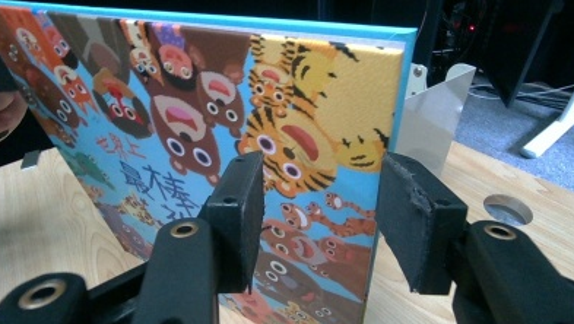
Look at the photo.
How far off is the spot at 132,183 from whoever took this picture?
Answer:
23.0 cm
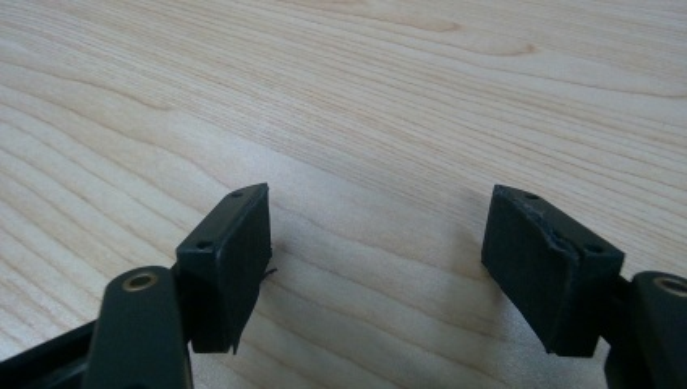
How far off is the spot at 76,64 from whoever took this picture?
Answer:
14.9 cm
